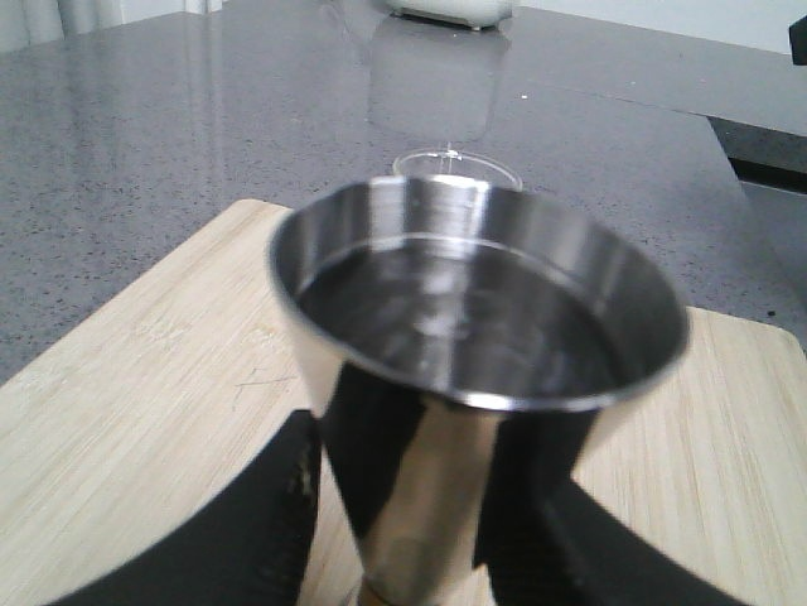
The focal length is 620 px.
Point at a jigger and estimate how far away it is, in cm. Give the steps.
Position in the image: (474, 325)
Edge pixels: (447, 177), (535, 508)
Size in pixels = √((535 - 447)² + (508 - 177)²) = 342 px
Real size ≈ 4.9 cm
Depth = focal length · real size / size in pixels = 620 · 4.9 / 342 = 8.9 cm
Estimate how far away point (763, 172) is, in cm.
69.1
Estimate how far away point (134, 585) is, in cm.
6.2
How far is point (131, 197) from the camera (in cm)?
35.3
